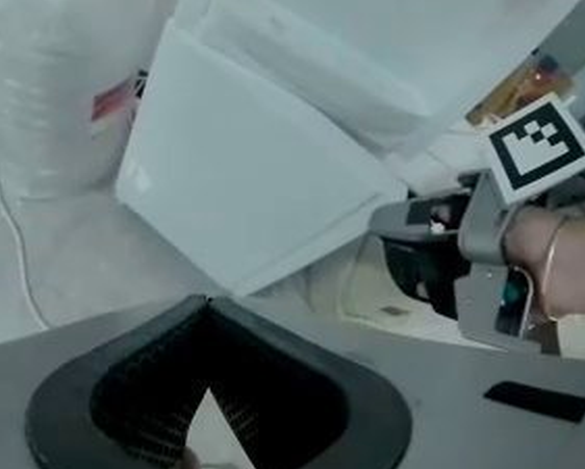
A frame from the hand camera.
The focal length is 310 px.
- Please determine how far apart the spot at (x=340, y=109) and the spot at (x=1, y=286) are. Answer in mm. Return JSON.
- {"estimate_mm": 533}
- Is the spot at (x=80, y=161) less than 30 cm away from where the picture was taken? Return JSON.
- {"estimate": false}
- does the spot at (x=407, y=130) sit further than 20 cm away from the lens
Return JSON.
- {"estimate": true}
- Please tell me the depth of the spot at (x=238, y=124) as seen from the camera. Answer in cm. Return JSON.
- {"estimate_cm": 32.0}
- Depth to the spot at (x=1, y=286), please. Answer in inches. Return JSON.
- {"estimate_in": 14.3}
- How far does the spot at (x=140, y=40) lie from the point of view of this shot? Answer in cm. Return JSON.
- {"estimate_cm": 30.8}
